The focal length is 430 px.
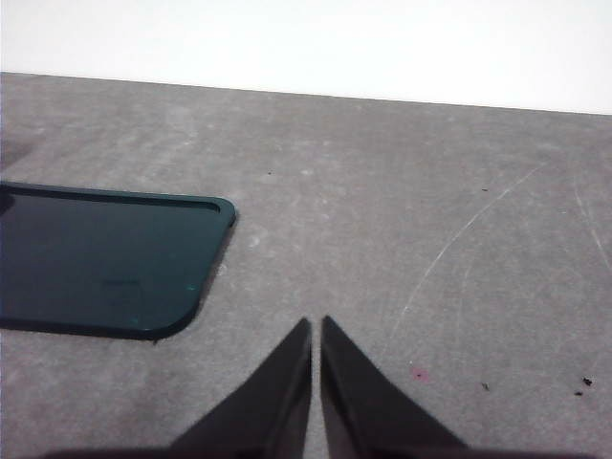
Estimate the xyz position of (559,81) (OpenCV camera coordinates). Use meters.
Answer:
(0.371, -0.221, 0.653)

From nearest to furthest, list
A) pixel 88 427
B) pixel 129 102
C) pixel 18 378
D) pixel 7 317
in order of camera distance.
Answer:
pixel 88 427 < pixel 18 378 < pixel 7 317 < pixel 129 102

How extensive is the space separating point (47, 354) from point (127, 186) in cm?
20.2

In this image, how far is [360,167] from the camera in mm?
479

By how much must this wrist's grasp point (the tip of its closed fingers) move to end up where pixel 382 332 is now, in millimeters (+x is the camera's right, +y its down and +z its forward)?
(44, 37, 154)

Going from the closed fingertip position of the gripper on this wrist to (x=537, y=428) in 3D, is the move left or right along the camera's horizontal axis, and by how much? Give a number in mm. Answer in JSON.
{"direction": "right", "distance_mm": 116}

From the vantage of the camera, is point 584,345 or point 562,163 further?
point 562,163

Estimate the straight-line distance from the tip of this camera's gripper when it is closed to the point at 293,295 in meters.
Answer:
0.180

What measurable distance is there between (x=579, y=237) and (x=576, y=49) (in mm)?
392

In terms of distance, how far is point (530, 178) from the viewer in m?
0.476

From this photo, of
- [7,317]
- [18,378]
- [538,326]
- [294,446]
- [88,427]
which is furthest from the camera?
[538,326]

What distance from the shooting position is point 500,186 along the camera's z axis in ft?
1.491

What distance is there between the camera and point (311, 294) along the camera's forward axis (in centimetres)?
30.4

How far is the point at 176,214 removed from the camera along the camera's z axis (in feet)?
1.232

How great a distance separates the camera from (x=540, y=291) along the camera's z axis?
31.8cm

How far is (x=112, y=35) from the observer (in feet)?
2.187

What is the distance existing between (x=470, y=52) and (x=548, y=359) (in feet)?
1.685

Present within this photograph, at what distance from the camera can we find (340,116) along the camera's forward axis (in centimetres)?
61.5

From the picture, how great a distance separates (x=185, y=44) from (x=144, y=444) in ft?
1.994

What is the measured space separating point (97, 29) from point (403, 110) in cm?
48.4

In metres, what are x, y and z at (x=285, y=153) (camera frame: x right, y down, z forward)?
(-0.033, -0.087, 0.501)

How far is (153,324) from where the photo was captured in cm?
26.5

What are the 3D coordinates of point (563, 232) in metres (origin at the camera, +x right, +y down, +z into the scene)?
(0.223, 0.004, 0.386)

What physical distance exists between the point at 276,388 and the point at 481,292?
0.870ft

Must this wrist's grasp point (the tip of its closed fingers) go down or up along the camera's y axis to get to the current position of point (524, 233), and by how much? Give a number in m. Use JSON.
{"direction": "up", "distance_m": 0.025}

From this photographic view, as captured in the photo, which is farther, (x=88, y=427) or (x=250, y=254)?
(x=250, y=254)

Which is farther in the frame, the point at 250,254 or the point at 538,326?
the point at 250,254
